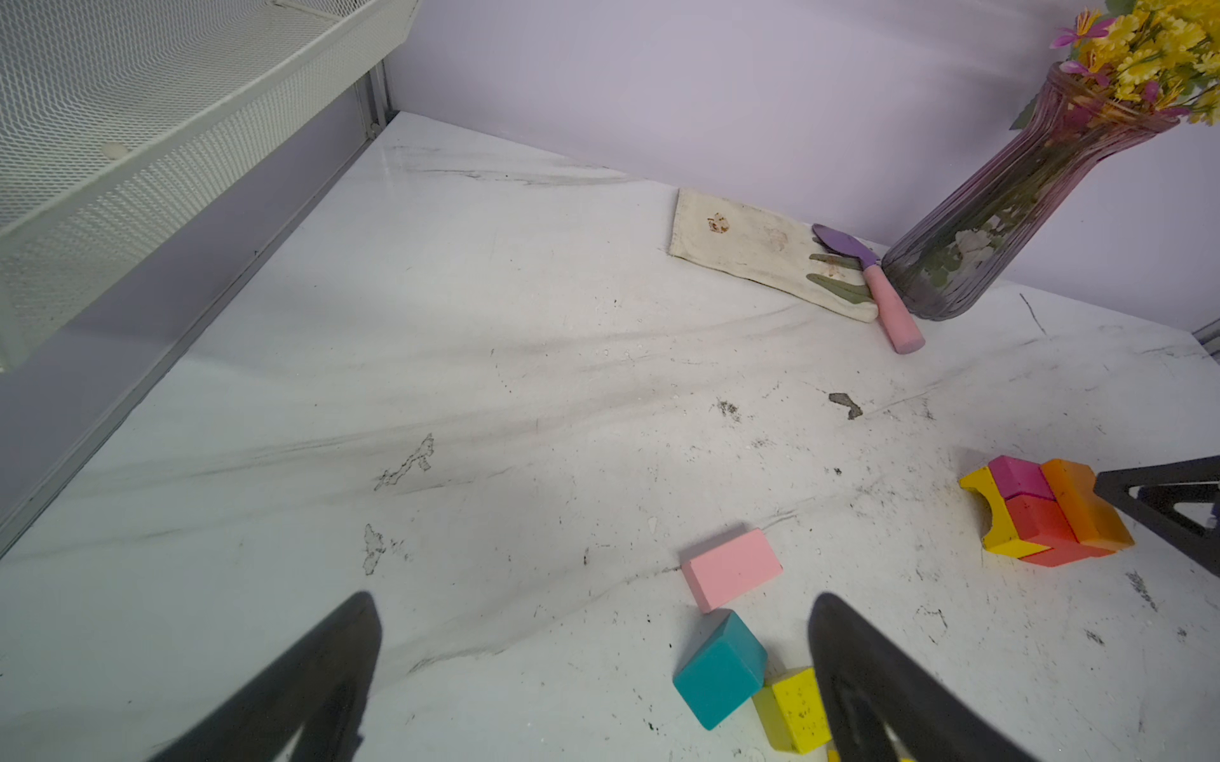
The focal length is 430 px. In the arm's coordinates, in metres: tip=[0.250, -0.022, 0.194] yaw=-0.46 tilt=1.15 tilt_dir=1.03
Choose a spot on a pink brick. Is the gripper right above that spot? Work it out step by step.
Pink brick: pixel (734, 567)
Spot straight below the gripper: (534, 695)
Gap right in the picture ≈ 0.121 m
Gap up in the picture ≈ 0.064 m
Picture right, in the arm's axes = (cos(yaw), sin(yaw)) = (cos(-0.46), sin(-0.46)) = (0.896, -0.444)
Picture up, in the arm's axes = (-sin(yaw), cos(yaw)) = (0.444, 0.896)
Move = gap right · picture right + gap up · picture up = 0.121 · (0.896, -0.444) + 0.064 · (0.444, 0.896) = (0.137, 0.004) m
Goal = tip + move = (0.250, -0.022) + (0.137, 0.004) = (0.387, -0.018) m
Length of the move = √(0.137² + 0.004²) = 0.137 m
Lined up (within 0.02 m)? 0.137 ≥ 0.02, so no
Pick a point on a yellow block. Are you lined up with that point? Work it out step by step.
Yellow block: pixel (1001, 541)
Spot straight below the gripper: (534, 695)
Gap right in the picture ≈ 0.346 m
Gap up in the picture ≈ 0.091 m
Picture right, in the arm's axes = (cos(yaw), sin(yaw)) = (cos(-0.46), sin(-0.46)) = (0.896, -0.444)
Picture up, in the arm's axes = (-sin(yaw), cos(yaw)) = (0.444, 0.896)
Move = gap right · picture right + gap up · picture up = 0.346 · (0.896, -0.444) + 0.091 · (0.444, 0.896) = (0.350, -0.072) m
Goal = tip + move = (0.250, -0.022) + (0.350, -0.072) = (0.600, -0.094) m
Length of the move = √(0.350² + (-0.072)²) = 0.357 m
Lined up (within 0.02 m)? 0.357 ≥ 0.02, so no
